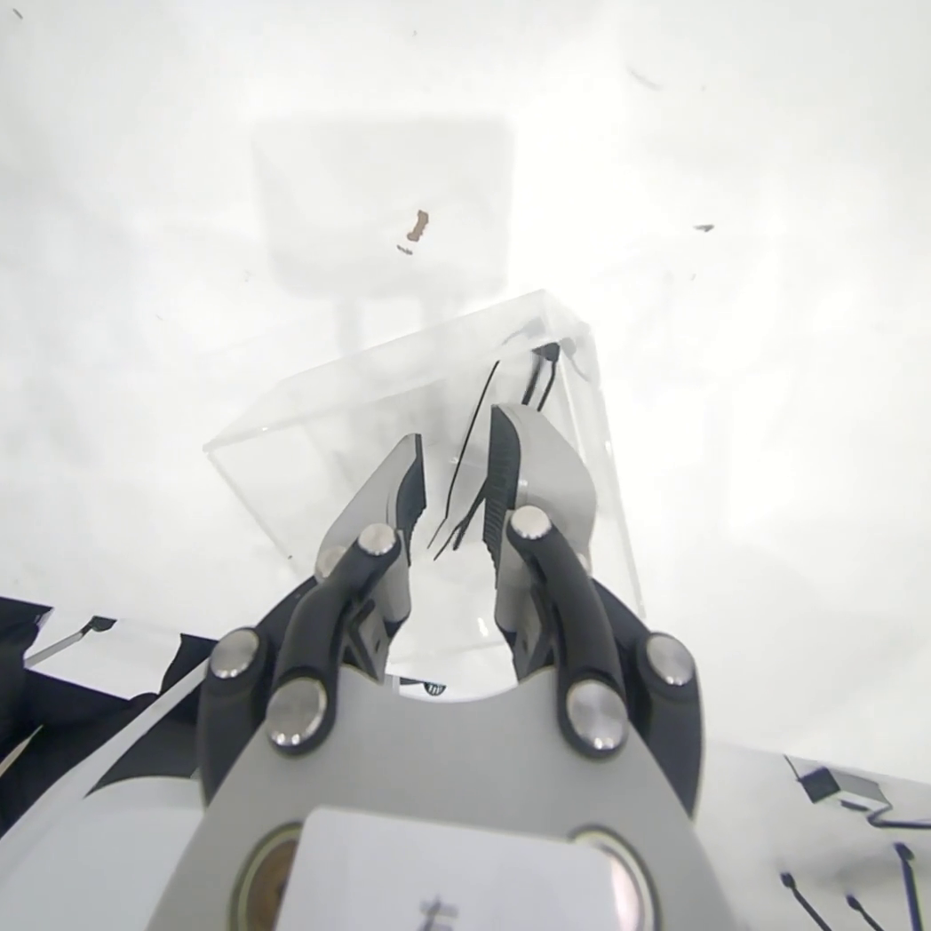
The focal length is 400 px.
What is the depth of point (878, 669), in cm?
19.1
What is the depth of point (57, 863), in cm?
18.9
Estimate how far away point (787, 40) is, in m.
0.09
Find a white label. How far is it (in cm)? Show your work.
Pixel: (362, 871)
Endpoints: (292, 869), (609, 869)
Size in pixels = 609 - 292 = 317 px
Real size ≈ 3.7 cm
Depth = focal length * real size / size in pixels = 400 * 3.7 / 317 = 4.7 cm
